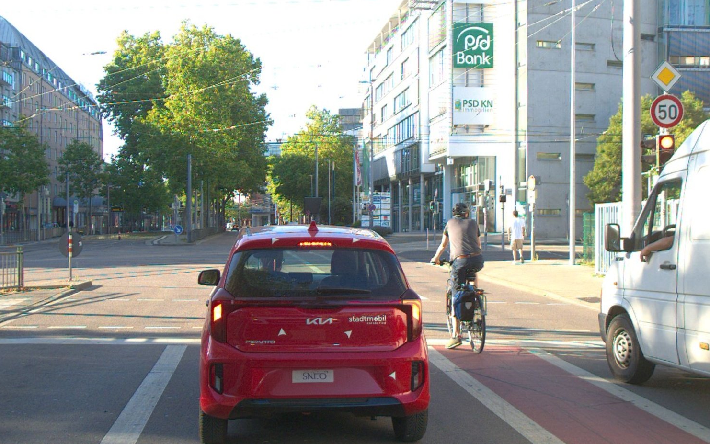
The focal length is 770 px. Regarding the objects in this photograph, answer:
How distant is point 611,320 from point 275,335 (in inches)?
186

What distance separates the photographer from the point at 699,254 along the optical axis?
22.1ft

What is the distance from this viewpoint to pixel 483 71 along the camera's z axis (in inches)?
2654

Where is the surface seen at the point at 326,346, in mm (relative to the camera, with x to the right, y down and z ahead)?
(-187, 784, 5118)

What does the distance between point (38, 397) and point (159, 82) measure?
7576 centimetres

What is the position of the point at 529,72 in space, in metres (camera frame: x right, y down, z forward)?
(14.06, -11.53, 62.87)

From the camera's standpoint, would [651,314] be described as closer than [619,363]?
Yes

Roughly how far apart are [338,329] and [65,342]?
5.81 meters

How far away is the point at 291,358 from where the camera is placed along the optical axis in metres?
5.04

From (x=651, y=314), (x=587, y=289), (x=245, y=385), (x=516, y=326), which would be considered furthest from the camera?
(x=587, y=289)

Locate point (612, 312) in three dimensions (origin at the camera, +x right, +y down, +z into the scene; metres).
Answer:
(2.74, 0.91, 8.34)

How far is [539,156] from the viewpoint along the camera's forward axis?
208ft

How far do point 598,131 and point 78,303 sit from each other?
5670cm

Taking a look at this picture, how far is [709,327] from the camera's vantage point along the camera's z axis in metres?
6.55

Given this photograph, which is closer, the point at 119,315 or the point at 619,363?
the point at 619,363

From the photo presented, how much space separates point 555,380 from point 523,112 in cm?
5937

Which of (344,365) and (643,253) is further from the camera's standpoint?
(643,253)

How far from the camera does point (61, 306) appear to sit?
541 inches

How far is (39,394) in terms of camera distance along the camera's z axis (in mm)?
6836

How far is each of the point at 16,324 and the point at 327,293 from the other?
7.94m

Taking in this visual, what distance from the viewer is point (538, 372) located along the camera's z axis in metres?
8.36

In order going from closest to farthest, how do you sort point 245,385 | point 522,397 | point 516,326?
point 245,385
point 522,397
point 516,326

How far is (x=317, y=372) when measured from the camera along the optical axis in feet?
16.5
